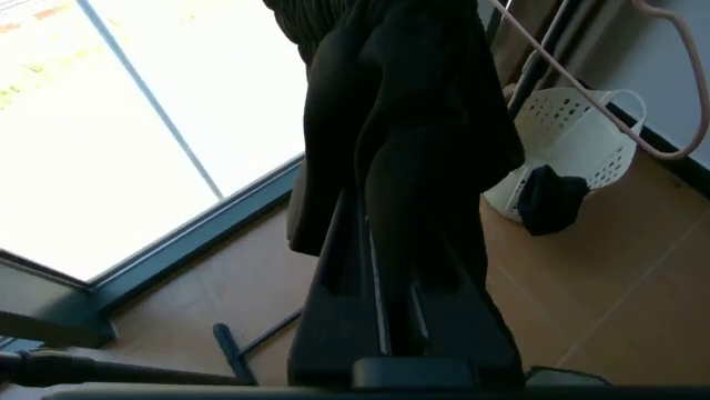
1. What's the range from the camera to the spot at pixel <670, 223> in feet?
Around 4.4 feet
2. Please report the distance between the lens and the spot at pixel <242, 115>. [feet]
Around 3.7 feet
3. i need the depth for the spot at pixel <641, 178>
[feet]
Around 4.7 feet
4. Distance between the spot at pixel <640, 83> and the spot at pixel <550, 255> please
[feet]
Around 2.4 feet
